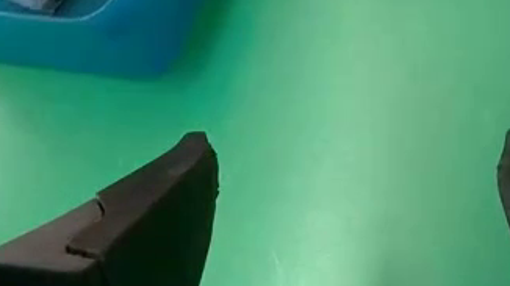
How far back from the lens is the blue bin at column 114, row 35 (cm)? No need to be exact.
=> ~23 centimeters
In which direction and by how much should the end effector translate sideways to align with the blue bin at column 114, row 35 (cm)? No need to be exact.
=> left by 10 centimeters
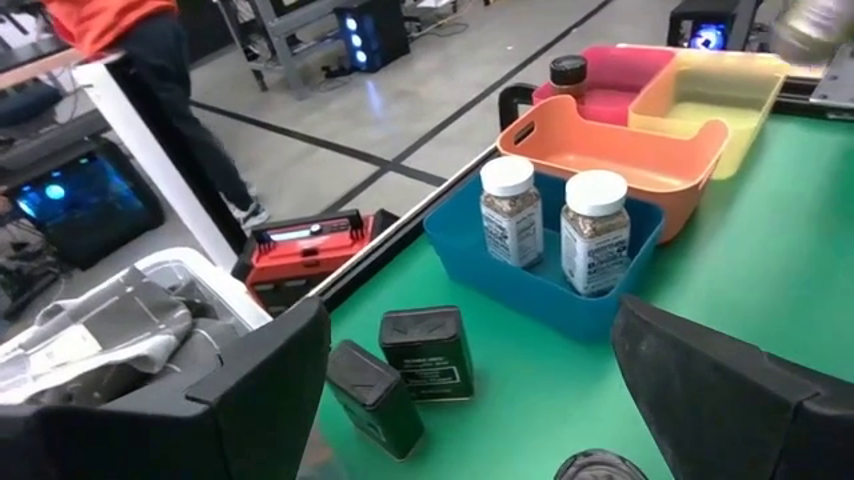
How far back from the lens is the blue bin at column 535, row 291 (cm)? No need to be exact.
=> ~35 centimeters
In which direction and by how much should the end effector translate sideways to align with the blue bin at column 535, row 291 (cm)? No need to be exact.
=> right by 7 centimeters
